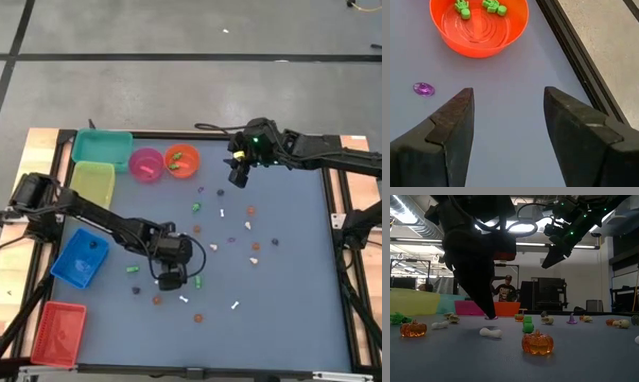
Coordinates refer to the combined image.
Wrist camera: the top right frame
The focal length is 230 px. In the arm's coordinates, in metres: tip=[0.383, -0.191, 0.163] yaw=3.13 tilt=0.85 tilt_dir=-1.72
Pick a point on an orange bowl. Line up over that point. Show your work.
Orange bowl: pixel (480, 9)
Spot straight below the gripper: (473, 147)
Gap right in the image ≈ 0.003 m
Gap up in the image ≈ 0.181 m
Image right, in the arm's axes = (cos(yaw), sin(yaw)) = (cos(3.13), sin(3.13)) = (-1.000, 0.012)
Image up, in the arm's axes = (-sin(yaw), cos(yaw)) = (-0.012, -1.000)
Move = gap right × image right + gap up × image up = 0.003 × (-1.000, 0.012) + 0.181 × (-0.012, -1.000) = (-0.005, -0.181) m
Target = tip + move = (0.383, -0.191) + (-0.005, -0.181) = (0.378, -0.372) m
Length of the move = √((-0.005)² + (-0.181)²) = 0.181 m
Lined up to begin with (within 0.02 m)? 0.181 ≥ 0.02, so no
